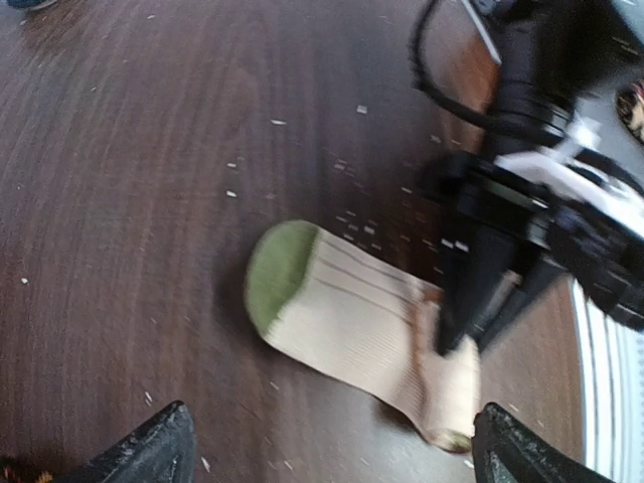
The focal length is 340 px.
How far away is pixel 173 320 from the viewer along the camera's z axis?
0.568 feet

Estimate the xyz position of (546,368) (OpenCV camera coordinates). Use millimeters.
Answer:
(166, 90, 213)

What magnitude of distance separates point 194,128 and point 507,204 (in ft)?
0.67

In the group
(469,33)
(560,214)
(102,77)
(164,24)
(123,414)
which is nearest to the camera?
(560,214)

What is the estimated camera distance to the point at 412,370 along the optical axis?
184mm

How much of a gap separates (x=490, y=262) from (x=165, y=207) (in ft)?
0.61

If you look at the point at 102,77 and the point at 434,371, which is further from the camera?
the point at 102,77

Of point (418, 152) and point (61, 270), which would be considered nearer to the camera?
point (61, 270)

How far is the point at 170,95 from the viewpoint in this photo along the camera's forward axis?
0.22 metres

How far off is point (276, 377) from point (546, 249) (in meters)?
0.15

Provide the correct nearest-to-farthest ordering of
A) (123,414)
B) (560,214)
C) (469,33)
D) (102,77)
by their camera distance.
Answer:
(560,214) → (123,414) → (102,77) → (469,33)

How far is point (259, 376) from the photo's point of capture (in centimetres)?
17.4

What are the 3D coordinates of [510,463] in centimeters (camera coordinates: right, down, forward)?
(4.7, 5.5, 6.8)

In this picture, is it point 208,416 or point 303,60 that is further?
point 303,60

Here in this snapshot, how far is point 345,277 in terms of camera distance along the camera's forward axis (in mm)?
202

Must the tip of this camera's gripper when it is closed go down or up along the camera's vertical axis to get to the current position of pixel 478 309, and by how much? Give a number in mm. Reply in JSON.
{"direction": "up", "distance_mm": 24}

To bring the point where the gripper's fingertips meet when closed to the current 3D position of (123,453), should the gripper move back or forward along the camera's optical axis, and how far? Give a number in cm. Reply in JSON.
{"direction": "back", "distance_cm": 3.4}

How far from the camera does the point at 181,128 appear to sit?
21.4 cm

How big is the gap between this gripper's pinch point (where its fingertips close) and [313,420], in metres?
0.09

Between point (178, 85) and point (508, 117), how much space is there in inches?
9.20

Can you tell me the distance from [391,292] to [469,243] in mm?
62

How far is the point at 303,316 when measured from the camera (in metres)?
0.18

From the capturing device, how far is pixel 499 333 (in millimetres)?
163

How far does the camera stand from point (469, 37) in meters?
0.34

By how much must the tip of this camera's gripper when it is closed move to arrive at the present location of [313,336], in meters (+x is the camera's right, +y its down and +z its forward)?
(-0.011, -0.006, 0.090)

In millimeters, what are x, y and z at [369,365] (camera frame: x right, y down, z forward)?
(22, 65, 184)

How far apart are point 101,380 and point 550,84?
11.45 inches
